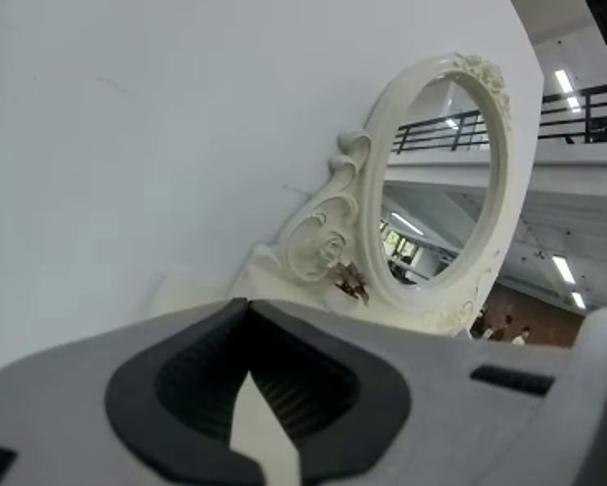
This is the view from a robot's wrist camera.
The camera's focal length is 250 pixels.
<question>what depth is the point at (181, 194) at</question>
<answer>16.1 in</answer>
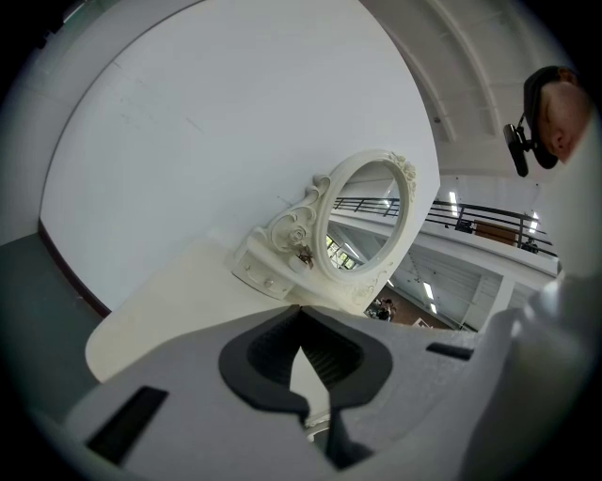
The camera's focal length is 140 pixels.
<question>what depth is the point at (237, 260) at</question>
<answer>14.3 in</answer>
